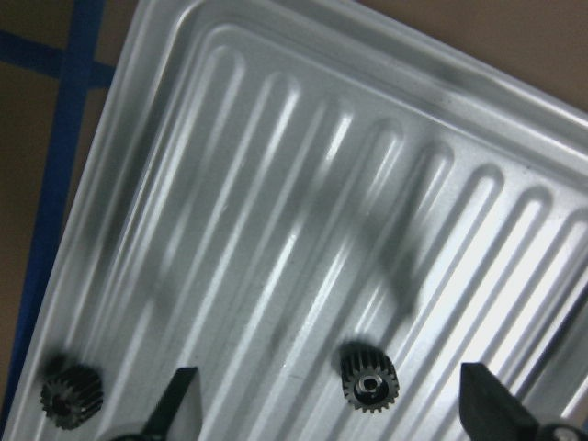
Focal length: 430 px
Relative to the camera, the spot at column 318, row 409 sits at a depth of 177 mm.
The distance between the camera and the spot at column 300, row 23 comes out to 140 mm.
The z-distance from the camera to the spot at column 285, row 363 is 173 mm.
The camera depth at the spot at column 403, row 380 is 174 mm.
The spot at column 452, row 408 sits 177 mm from the camera.
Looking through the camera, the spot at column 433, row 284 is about 164 mm away.
